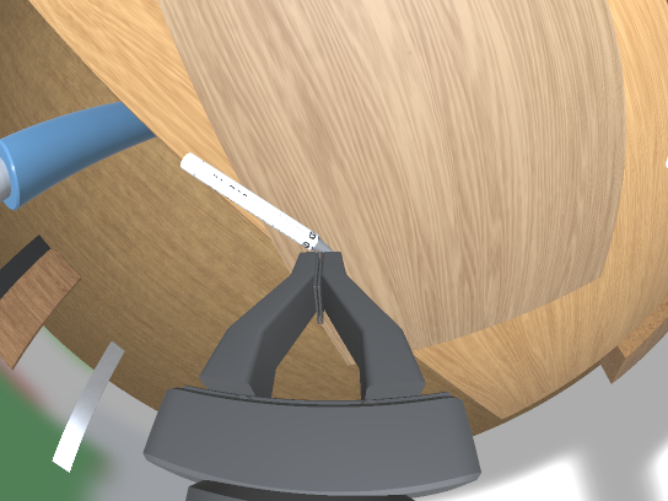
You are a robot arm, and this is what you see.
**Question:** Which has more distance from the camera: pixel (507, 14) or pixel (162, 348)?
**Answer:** pixel (162, 348)

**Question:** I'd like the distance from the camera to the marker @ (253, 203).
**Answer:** 15.0 cm

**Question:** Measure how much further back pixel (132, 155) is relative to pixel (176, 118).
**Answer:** 72.4 cm

